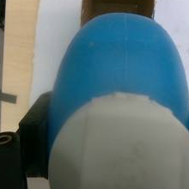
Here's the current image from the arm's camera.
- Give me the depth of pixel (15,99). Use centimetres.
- 48.1 cm.
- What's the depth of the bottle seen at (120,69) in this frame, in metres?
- 0.071 m.
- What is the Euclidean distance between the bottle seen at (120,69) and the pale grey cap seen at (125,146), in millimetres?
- 29 mm.
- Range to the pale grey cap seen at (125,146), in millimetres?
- 57 mm.
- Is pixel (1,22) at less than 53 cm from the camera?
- No.
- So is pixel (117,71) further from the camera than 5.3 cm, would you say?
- Yes.
